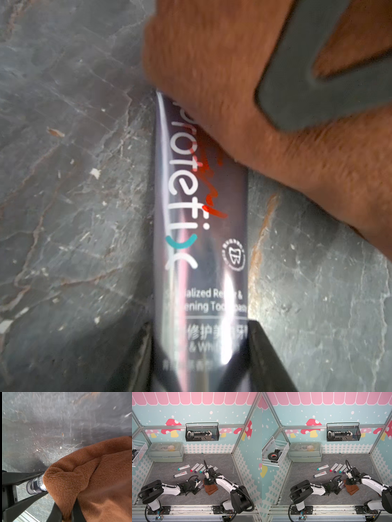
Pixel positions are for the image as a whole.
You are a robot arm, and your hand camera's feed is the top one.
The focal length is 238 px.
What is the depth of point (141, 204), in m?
0.111
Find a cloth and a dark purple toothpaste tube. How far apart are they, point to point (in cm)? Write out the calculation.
Cloth: at (334, 183), depth ≈ 7.8 cm
Dark purple toothpaste tube: at (199, 239), depth ≈ 8.7 cm
Gap in the image plane ≈ 4.8 cm
Depth gap = 8.7 - 7.8 = 0.9 cm
Straight-line distance = √(gap in the image plane² + depth gap²) = √(4.8² + 0.9²) = 4.9 cm
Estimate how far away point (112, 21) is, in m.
0.133
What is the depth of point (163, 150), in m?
0.097
